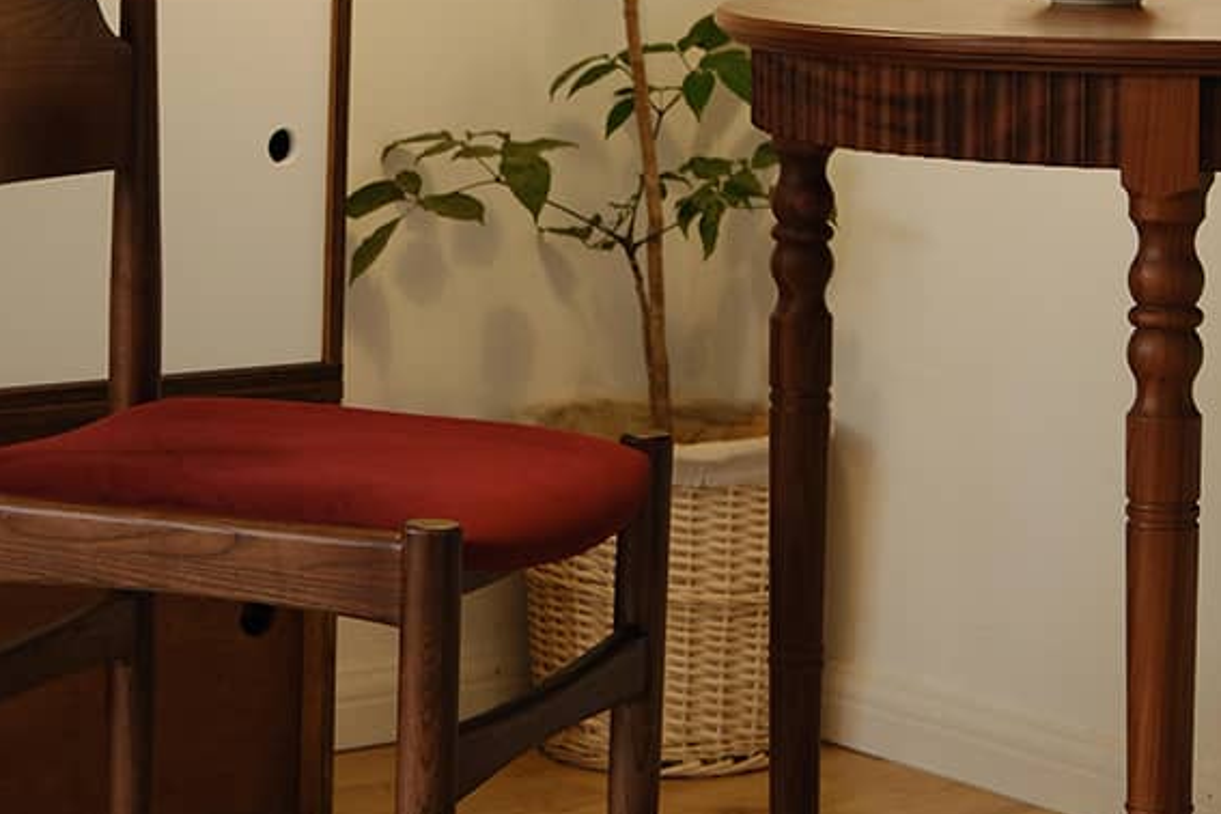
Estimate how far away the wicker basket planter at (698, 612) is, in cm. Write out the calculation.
Edge pixels: (679, 406), (677, 779)
Physical size: about 36.6 cm
Size in the image = sqrt((679 - 677)^2 + (779 - 406)^2) = 373 px
Focal length: about 3010 px
Depth = focal length * physical size / size in the image = 3010 * 36.6 / 373 = 295.4 cm
